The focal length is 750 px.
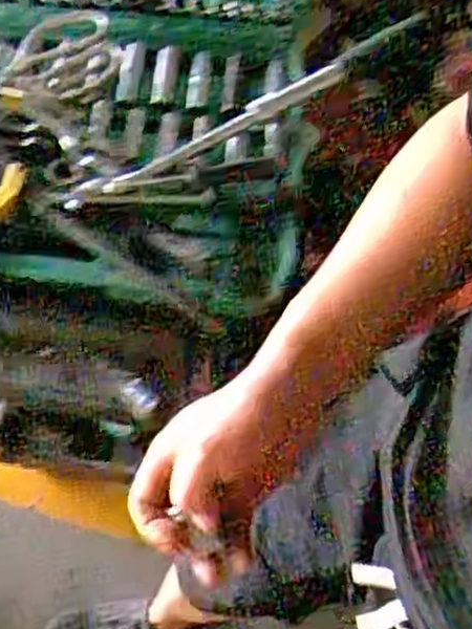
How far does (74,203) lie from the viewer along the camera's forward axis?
63.4cm

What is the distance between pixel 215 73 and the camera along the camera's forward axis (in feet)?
2.415

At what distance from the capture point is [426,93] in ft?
2.490

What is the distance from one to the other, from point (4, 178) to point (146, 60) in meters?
0.188

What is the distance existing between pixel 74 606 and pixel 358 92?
925mm

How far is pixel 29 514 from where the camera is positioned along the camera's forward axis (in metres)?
1.288

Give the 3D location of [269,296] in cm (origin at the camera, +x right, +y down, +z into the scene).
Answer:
(3.0, -1.8, 71.5)

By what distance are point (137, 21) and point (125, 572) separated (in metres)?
0.914

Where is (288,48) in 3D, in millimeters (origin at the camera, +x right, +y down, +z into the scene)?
(52, -269, 759)

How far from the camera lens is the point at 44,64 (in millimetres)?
680

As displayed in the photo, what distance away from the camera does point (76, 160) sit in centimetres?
67.1

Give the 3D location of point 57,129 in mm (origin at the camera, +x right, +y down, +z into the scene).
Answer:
(-167, -174, 682)

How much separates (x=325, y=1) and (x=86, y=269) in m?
0.380

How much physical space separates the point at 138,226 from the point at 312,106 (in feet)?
0.683

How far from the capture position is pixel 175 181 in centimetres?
66.1

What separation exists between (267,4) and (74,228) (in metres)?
0.320

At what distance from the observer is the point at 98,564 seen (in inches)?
49.73

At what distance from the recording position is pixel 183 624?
3.521 feet
